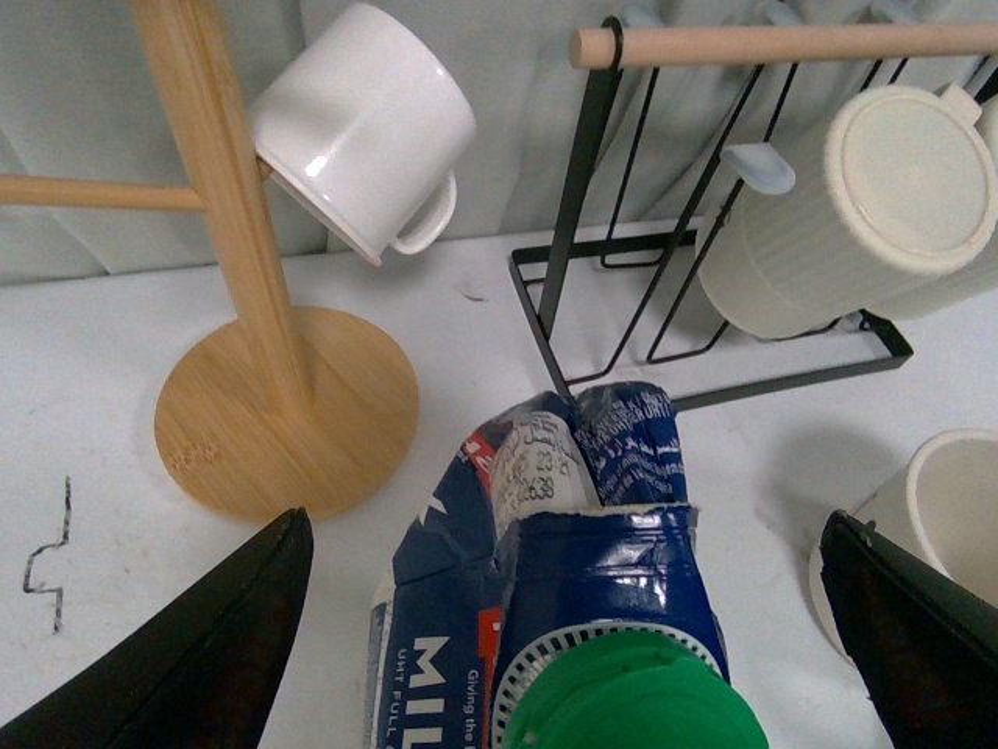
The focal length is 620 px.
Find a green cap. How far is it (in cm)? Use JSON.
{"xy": [629, 690], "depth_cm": 6.3}
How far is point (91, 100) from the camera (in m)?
0.245
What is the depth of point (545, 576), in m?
0.076
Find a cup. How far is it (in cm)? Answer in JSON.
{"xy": [365, 124], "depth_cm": 20.8}
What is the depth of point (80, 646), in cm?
24.8
